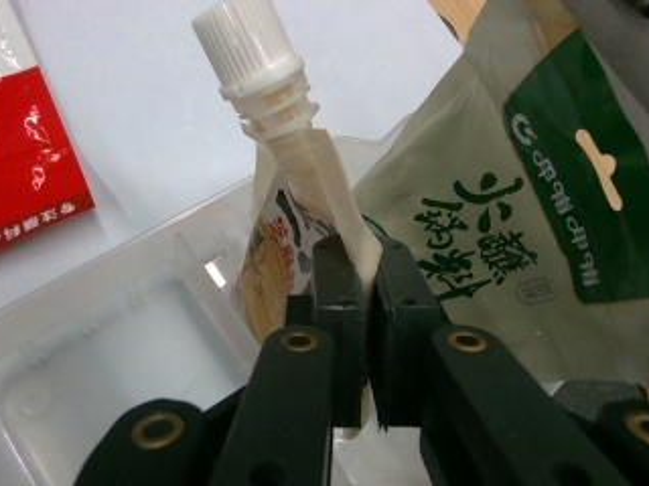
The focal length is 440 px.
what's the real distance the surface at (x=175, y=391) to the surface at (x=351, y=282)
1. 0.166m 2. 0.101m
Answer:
1
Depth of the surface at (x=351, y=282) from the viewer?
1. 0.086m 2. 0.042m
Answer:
1
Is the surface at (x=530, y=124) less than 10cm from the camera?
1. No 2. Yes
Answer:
1
